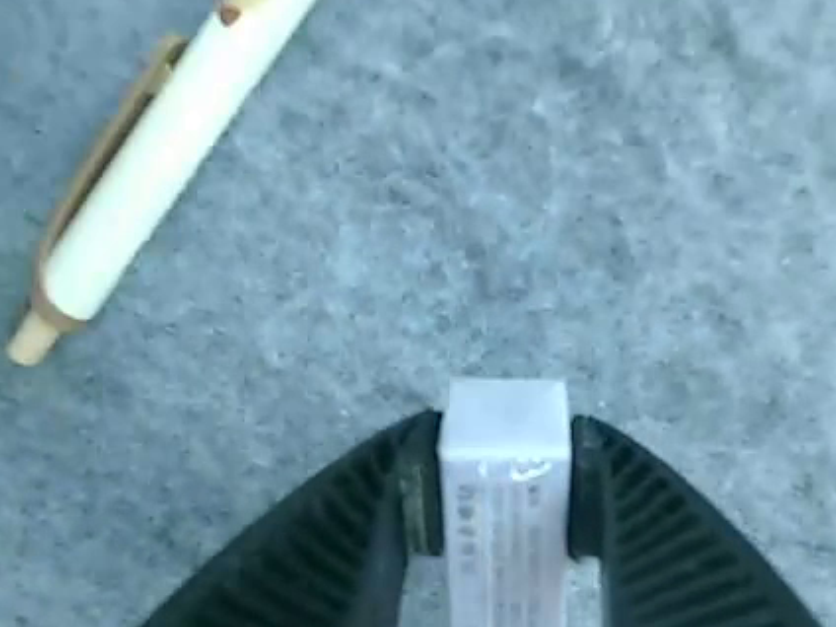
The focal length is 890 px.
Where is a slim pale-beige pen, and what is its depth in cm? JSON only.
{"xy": [144, 162], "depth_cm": 13.3}
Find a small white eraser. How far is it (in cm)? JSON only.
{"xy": [507, 428], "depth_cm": 12.1}
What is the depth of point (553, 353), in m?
0.151
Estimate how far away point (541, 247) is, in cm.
14.6
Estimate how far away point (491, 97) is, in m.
0.139
